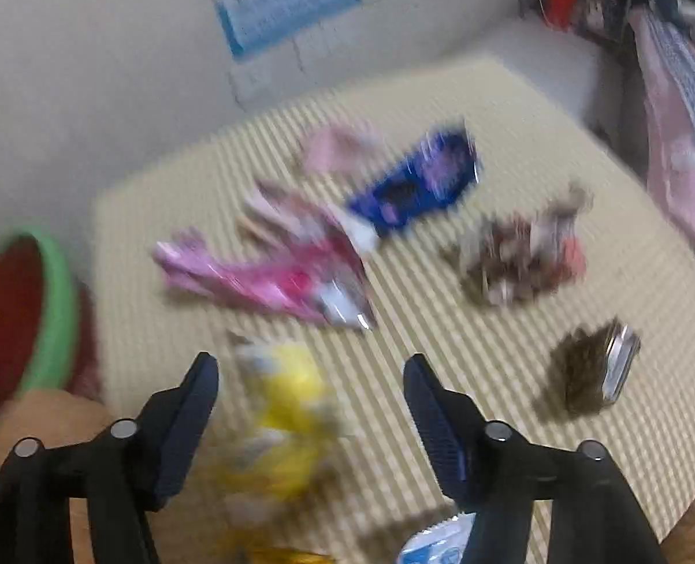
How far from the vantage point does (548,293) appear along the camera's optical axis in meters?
0.24

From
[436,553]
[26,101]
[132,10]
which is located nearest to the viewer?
[436,553]

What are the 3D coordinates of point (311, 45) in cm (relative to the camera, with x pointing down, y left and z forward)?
(-52.9, 6.7, 66.5)

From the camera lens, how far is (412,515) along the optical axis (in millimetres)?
175

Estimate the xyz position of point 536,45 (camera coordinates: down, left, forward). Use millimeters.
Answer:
(-1177, -1007, 1320)

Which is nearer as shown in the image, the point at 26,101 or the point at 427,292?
the point at 427,292

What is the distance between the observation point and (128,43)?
370mm

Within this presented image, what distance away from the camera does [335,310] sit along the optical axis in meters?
0.22

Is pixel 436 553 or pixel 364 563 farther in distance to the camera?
pixel 364 563

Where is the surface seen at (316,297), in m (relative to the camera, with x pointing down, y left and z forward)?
(0.010, 0.020, 0.228)

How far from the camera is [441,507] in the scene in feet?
0.58

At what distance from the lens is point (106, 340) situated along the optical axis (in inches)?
9.38

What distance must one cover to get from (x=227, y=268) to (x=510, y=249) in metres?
0.18

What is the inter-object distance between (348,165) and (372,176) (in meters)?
0.02

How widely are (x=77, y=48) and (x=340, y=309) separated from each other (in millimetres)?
515

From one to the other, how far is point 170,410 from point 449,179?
0.826 ft

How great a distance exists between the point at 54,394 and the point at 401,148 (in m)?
0.35

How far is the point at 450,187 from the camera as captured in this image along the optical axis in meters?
0.26

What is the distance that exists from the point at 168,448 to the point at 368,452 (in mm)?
153

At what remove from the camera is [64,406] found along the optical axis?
0.17m

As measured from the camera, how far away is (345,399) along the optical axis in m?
0.21

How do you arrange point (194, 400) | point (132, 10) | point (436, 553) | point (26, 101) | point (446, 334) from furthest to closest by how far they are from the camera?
1. point (132, 10)
2. point (26, 101)
3. point (446, 334)
4. point (436, 553)
5. point (194, 400)

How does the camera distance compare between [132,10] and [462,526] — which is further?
[132,10]
